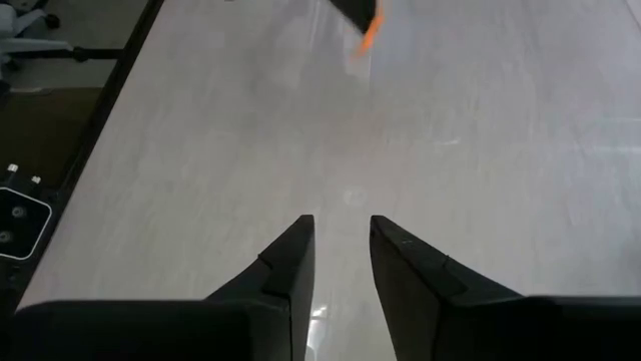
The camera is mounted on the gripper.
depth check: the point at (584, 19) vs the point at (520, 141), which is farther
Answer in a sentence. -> The more distant is the point at (584, 19).
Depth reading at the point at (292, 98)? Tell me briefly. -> 28.9 cm or so.
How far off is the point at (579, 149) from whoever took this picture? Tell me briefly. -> Looks like 23.7 cm.
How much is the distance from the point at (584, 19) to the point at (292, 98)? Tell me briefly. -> Straight line: 27.3 cm.
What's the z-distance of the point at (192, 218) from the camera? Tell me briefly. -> 24.8 cm or so.
